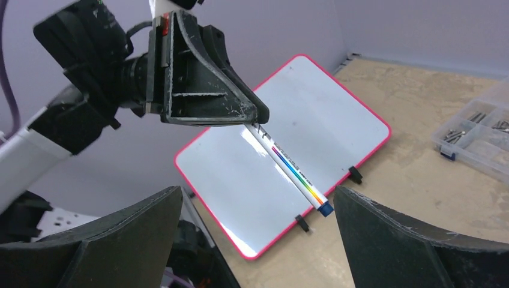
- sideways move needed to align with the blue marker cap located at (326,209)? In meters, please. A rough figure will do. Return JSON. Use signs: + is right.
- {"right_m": 0.05}
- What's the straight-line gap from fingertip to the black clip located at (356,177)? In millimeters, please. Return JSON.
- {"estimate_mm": 438}
